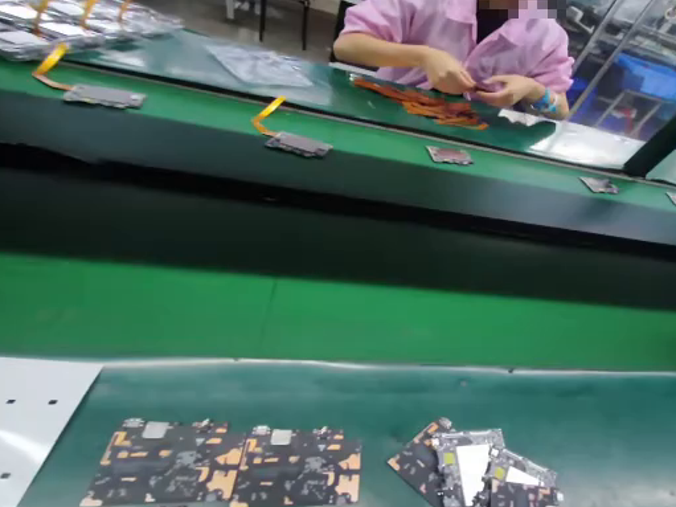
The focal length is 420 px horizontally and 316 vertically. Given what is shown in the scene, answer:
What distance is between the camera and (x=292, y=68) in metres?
1.003

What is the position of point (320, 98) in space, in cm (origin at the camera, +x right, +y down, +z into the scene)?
(-2.6, -41.7, 90.4)

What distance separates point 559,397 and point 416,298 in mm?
223

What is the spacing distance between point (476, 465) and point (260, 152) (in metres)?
0.641

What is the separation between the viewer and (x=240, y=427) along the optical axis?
1.231ft

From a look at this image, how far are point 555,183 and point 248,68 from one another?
2.291ft

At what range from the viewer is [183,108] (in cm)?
77.7

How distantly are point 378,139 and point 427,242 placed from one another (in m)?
0.344

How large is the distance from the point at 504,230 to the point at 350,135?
0.372m

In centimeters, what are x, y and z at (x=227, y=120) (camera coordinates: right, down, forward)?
(-17.0, -29.0, 77.0)

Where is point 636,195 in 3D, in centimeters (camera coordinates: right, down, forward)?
(70.1, -18.6, 87.1)

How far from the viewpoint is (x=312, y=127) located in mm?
806

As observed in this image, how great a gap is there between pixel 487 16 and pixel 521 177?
77.5cm

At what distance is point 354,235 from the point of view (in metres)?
0.596

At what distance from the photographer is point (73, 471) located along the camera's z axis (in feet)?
1.137

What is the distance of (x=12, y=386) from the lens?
0.841 m

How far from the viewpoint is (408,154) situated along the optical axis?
0.786 m

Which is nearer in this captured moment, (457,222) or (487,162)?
(457,222)

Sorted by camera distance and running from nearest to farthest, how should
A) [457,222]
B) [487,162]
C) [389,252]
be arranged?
[389,252]
[457,222]
[487,162]

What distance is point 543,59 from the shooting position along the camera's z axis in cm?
98.7

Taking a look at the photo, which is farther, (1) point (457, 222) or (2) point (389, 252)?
(1) point (457, 222)

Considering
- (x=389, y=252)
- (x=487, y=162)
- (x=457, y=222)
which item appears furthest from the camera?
(x=487, y=162)
